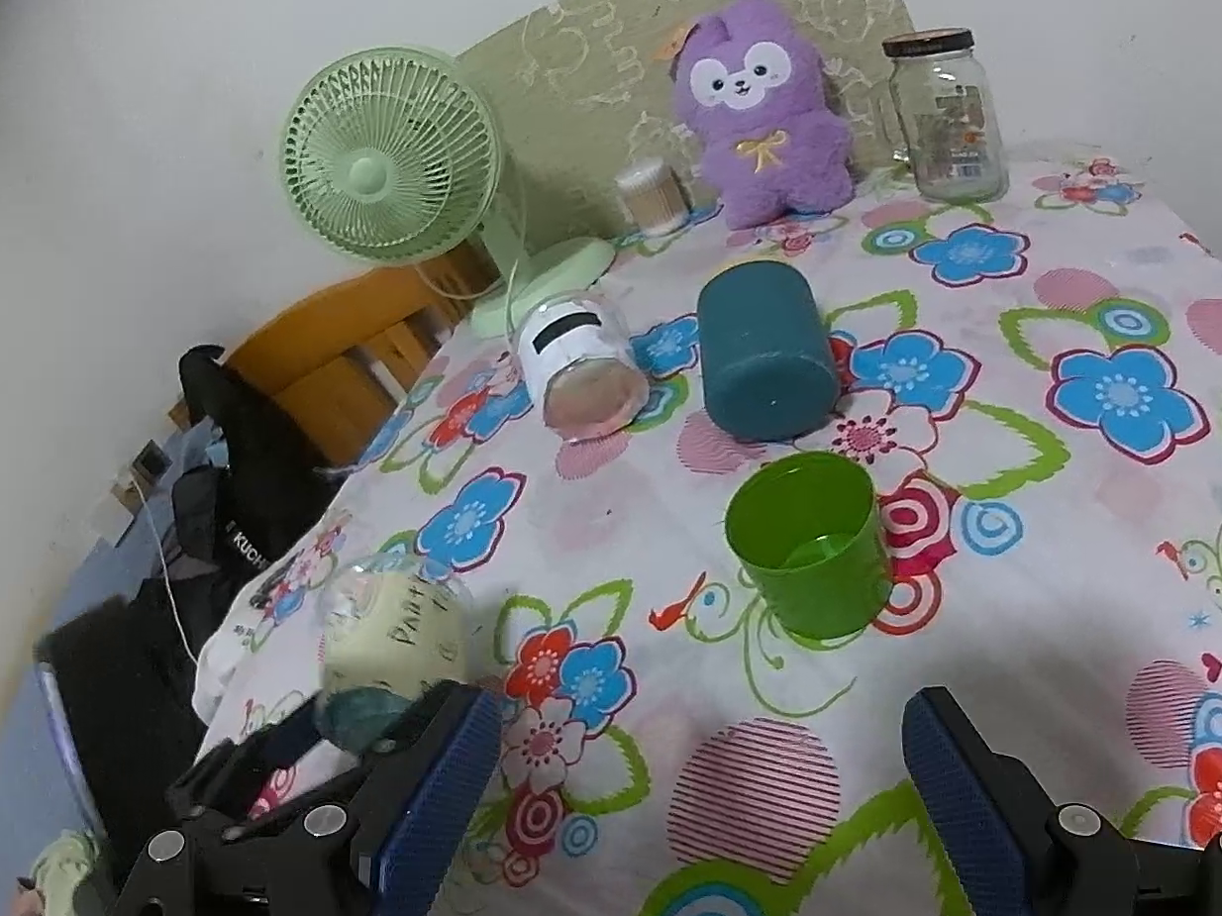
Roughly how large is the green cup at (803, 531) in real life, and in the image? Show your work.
True span: about 6.6 cm
Edges: (788, 457), (826, 638)
Span in the image = sqrt((826 - 788)^2 + (638 - 457)^2) = 185 px
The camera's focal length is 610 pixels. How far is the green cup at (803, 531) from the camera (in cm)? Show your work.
Depth = focal length * true span / span in the image = 610 * 6.6 / 185 = 21.8 cm
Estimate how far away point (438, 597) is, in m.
0.23
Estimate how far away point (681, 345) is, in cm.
39.6
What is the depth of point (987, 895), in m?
0.07
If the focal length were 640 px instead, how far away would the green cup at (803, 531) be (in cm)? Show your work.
Depth = focal length * true span / span in the image = 640 * 6.6 / 185 = 22.8 cm
